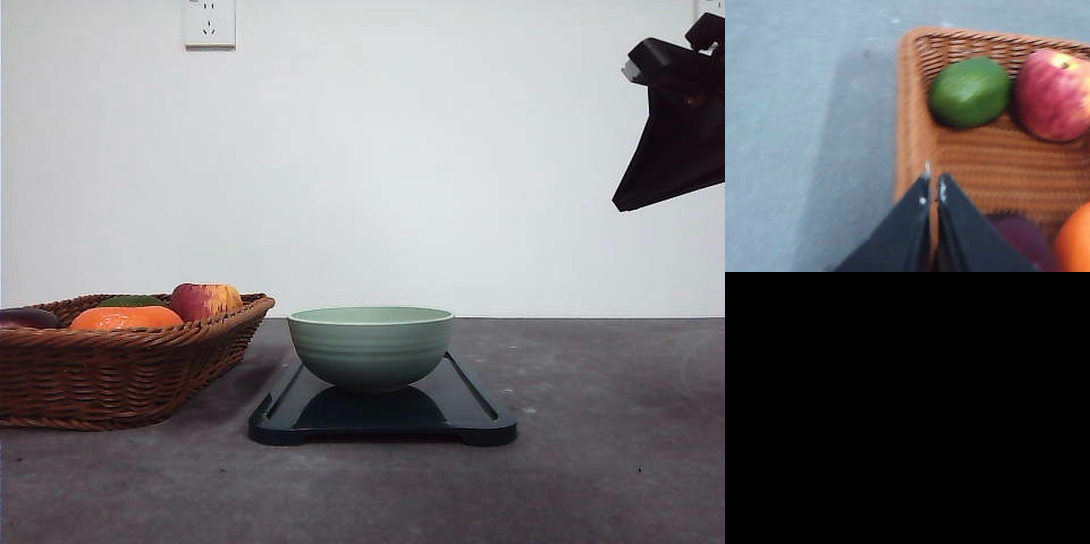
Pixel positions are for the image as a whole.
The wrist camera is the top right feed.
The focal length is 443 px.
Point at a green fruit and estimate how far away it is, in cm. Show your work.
Pixel: (972, 92)
Opposite edges: (929, 92), (1010, 92)
Size in pixels = 1010 - 929 = 81 px
Real size ≈ 6.9 cm
Depth = focal length × real size / size in pixels = 443 × 6.9 / 81 = 37.7 cm
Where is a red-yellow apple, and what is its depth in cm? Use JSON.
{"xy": [1060, 96], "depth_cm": 34.6}
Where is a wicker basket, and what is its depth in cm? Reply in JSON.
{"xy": [1004, 161], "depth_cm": 35.9}
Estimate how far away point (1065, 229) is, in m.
0.26
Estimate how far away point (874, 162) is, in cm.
35.4
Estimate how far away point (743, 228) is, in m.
0.29
